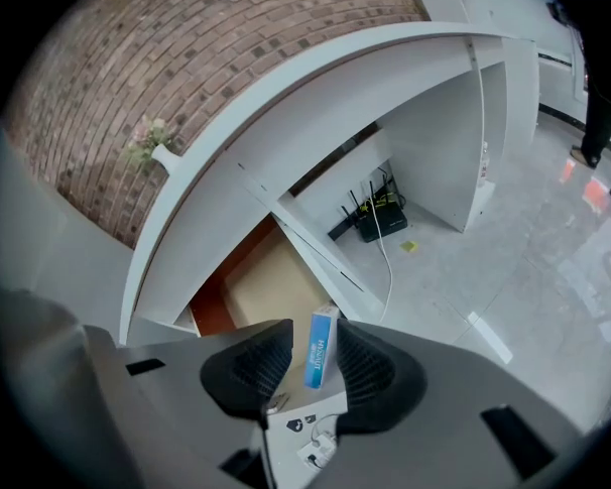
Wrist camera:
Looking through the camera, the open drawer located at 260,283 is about 35.6 cm away.
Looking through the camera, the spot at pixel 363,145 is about 63.2 cm away.
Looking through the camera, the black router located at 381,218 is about 85.2 cm away.
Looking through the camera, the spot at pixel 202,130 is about 48.3 cm away.
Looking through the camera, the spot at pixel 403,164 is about 66.2 cm away.
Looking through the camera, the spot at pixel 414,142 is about 49.1 cm away.
